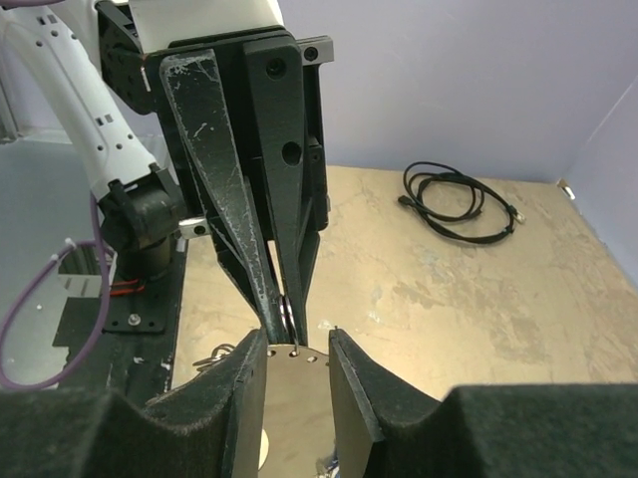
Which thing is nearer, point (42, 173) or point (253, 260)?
point (253, 260)

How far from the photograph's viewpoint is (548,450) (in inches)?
1.23

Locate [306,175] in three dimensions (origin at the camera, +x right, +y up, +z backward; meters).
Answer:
(-0.006, 0.029, -0.199)

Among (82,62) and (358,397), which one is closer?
(358,397)

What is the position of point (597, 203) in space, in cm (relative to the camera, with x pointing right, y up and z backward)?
(52.5, 6.7, -83.0)

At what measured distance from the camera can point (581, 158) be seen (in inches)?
34.33

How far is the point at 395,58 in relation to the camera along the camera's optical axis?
2.257ft

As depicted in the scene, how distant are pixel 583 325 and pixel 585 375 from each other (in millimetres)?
89

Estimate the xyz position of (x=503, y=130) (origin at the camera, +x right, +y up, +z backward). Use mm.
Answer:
(342, 200, -814)

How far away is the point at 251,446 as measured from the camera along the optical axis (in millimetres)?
94

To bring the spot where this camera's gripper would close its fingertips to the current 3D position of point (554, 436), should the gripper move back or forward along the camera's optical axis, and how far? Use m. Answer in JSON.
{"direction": "back", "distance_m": 0.116}

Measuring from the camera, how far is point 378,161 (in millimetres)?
823

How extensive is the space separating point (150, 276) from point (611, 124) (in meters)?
0.84

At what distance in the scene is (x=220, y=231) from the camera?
0.650 ft

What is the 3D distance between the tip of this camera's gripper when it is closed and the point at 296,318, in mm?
21

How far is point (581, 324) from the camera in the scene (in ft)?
2.08

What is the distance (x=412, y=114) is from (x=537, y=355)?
0.43 m

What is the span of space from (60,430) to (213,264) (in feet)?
1.86

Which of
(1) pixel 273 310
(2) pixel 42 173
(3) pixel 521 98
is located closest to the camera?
(1) pixel 273 310

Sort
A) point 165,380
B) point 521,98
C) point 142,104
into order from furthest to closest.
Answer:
point 521,98
point 165,380
point 142,104

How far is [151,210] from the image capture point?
17.48 inches

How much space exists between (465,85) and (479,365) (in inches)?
18.14

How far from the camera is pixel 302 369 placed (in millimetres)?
163

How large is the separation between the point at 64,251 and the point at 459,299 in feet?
1.75

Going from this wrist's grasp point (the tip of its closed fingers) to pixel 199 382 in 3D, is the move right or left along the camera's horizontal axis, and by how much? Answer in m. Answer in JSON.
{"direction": "left", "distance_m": 0.018}

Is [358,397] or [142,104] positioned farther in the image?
[142,104]

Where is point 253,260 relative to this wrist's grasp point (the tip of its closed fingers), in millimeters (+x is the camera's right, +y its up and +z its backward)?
(-18, 20, -19)
